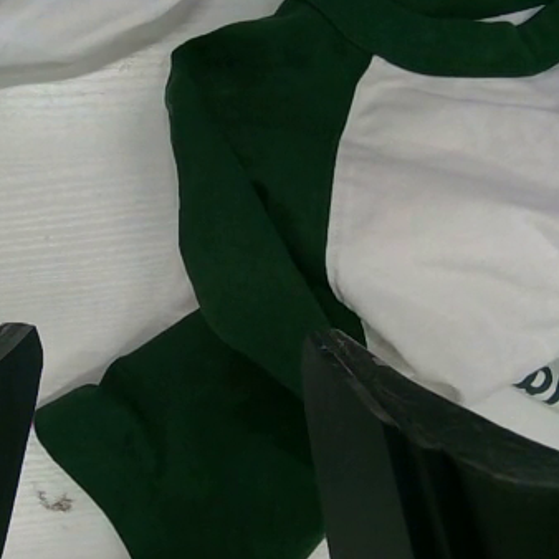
### Fingertips to the green fabric at (189,445): how far, in m? Roughly is fine.
0.15 meters

### Please say if the dark green collar at (417,20) is on the left or right of the tool.
right

### Distance from the jaw tips to the dark green collar at (417,20) along the approach axis, in m? Roughly is fine.
0.19 meters

